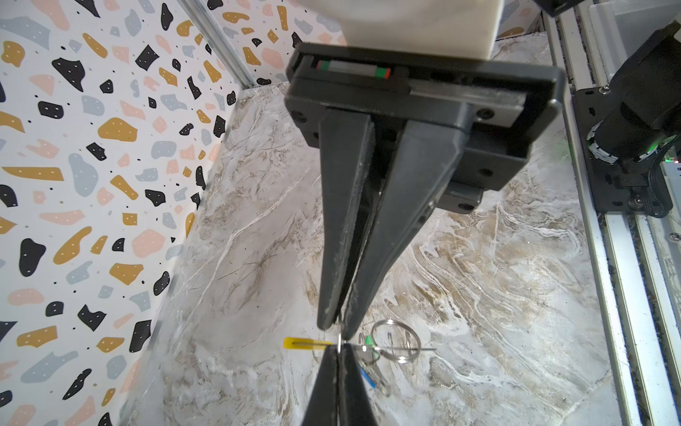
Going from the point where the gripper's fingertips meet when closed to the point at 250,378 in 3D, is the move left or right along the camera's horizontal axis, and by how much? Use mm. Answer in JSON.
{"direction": "left", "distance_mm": 139}

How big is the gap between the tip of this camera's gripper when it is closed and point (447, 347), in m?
0.297

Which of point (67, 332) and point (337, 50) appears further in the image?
point (67, 332)

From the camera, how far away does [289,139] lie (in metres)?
0.560

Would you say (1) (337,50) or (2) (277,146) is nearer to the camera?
(1) (337,50)

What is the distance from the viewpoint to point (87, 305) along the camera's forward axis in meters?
0.413

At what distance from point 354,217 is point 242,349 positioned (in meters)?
0.419

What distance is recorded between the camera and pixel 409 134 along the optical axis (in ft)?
0.273

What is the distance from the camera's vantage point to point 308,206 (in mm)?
477

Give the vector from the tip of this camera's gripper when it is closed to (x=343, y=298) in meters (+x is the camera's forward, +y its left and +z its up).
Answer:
(0.010, -0.004, 0.021)

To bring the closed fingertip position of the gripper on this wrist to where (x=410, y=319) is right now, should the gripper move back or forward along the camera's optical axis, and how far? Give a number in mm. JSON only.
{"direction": "forward", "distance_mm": 256}

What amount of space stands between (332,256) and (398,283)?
308mm

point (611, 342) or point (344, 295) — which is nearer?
point (344, 295)

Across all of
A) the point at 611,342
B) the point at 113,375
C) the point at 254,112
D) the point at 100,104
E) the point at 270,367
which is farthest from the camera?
the point at 254,112

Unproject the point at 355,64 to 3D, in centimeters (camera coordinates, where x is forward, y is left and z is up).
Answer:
(9.5, -0.8, 6.0)

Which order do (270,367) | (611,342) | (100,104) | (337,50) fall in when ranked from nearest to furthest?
(337,50), (611,342), (270,367), (100,104)

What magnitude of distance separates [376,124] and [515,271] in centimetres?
34.9

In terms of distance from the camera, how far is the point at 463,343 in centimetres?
32.1

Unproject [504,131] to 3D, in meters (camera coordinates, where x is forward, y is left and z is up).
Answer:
(0.099, -0.070, 0.036)

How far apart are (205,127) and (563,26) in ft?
2.589

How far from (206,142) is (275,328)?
486 millimetres

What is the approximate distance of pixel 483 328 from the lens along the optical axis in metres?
0.320

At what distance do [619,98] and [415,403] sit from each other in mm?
517

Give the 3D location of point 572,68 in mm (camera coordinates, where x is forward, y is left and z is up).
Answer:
(408, -407, 251)

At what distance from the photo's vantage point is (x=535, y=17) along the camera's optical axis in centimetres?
48.7

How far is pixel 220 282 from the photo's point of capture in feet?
1.571

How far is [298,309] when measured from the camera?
409 mm
